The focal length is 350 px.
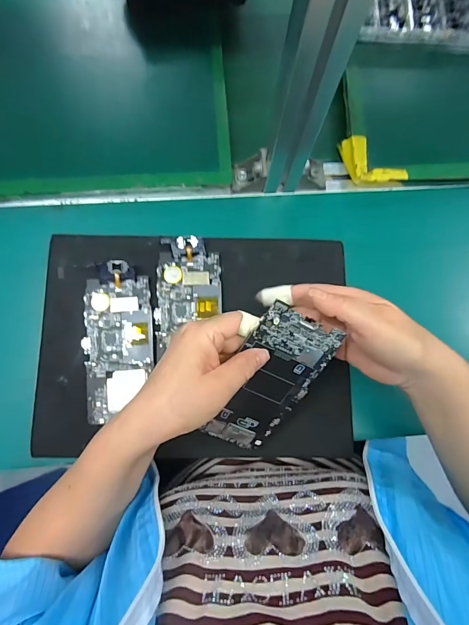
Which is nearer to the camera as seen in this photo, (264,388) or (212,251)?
(264,388)

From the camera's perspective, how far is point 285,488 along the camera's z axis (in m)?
0.30

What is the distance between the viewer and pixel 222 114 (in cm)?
43.5

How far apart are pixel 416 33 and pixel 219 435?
551 millimetres

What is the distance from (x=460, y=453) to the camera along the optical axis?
309 millimetres

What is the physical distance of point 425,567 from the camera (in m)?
0.22

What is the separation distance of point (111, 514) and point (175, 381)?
0.15 m

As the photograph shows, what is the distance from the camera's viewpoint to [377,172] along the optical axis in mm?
429

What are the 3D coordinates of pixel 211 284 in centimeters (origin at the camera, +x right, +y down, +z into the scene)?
(-2.7, -3.2, 40.0)

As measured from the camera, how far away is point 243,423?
33.7 cm

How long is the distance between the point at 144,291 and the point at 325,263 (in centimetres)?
21.3

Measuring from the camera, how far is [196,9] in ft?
1.50

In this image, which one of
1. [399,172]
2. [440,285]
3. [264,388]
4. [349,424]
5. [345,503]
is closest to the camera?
[345,503]

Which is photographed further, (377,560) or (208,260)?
(208,260)

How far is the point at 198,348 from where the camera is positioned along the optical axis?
26.5 cm

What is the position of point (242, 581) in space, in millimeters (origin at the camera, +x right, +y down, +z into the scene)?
(6, 182, 238)

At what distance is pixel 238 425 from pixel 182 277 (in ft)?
0.57

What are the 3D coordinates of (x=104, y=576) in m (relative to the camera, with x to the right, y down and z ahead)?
(-0.091, 0.184, 0.246)

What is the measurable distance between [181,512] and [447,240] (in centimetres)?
107.5

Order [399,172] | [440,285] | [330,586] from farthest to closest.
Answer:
[440,285], [399,172], [330,586]

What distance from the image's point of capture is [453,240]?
1027mm

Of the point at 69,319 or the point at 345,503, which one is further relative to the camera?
the point at 69,319

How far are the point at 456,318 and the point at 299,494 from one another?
101.0 centimetres
